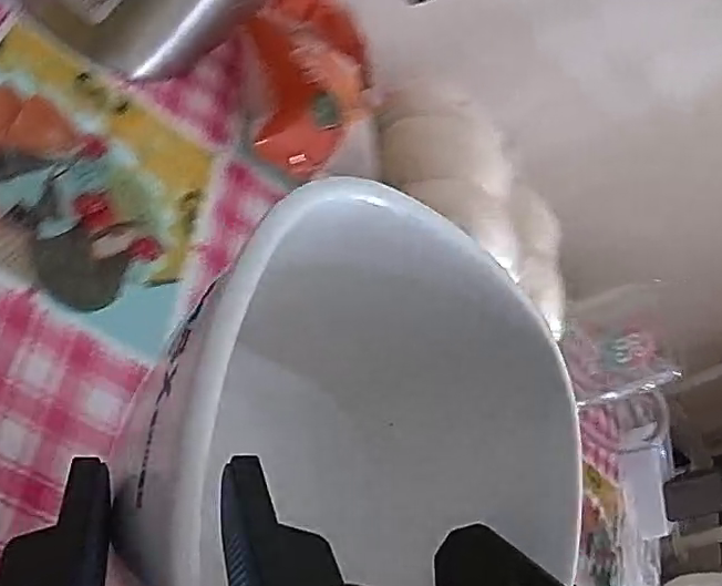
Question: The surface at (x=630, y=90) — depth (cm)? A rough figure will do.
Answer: 53 centimeters or so.

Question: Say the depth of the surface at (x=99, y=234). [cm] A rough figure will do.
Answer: I'd estimate 24 centimeters.

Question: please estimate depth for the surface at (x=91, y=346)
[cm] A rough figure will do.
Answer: It's roughly 22 centimeters from the lens.

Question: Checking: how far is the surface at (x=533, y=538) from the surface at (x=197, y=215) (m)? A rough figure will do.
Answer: The distance is about 0.20 meters.

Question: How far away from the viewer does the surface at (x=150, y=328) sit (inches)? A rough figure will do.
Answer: Somewhere near 10 inches.

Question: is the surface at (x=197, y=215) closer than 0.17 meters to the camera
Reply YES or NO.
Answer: NO

